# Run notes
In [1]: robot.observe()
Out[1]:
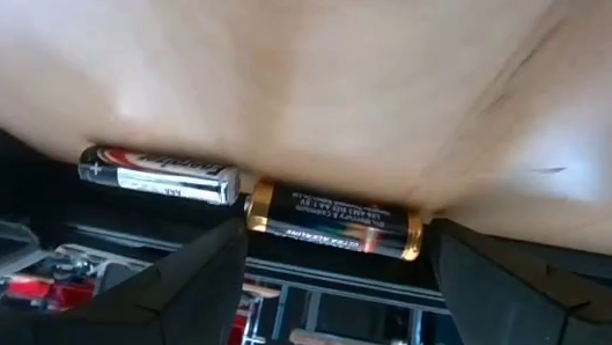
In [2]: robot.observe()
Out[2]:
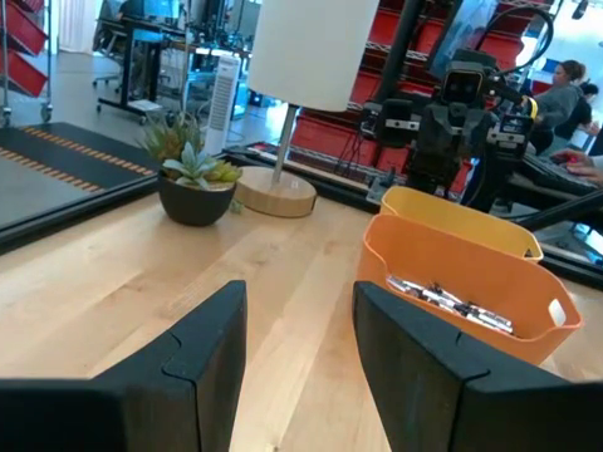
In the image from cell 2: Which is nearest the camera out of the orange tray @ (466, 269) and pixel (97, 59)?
the orange tray @ (466, 269)
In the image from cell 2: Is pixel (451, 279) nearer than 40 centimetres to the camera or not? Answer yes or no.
no
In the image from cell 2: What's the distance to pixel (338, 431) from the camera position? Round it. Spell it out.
twenty-eight centimetres
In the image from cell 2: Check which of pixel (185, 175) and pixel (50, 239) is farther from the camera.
pixel (185, 175)
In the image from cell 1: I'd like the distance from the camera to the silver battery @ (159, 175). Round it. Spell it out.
ten centimetres
